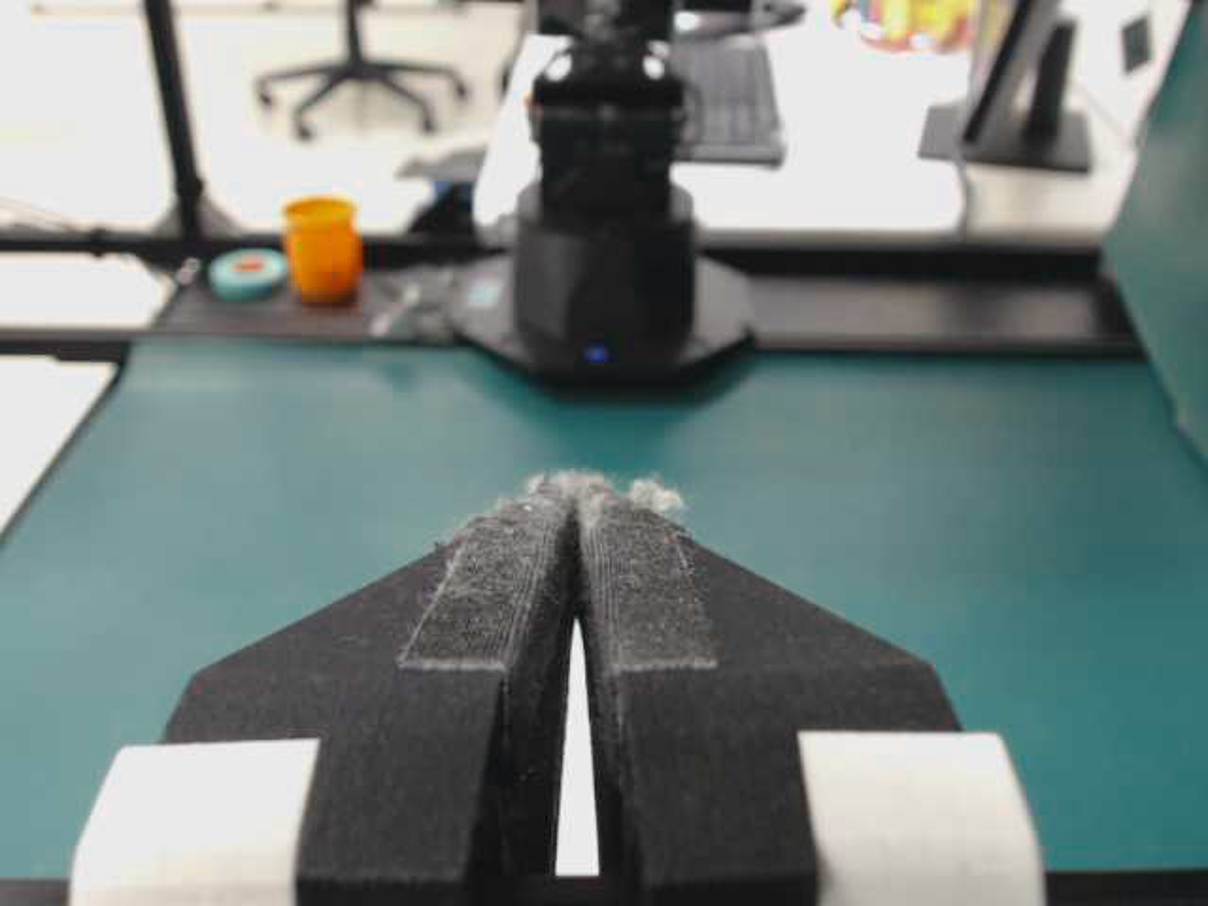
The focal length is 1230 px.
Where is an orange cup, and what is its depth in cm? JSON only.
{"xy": [321, 234], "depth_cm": 87.4}
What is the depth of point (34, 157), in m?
1.208
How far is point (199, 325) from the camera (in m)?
0.862
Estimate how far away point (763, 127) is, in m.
1.309
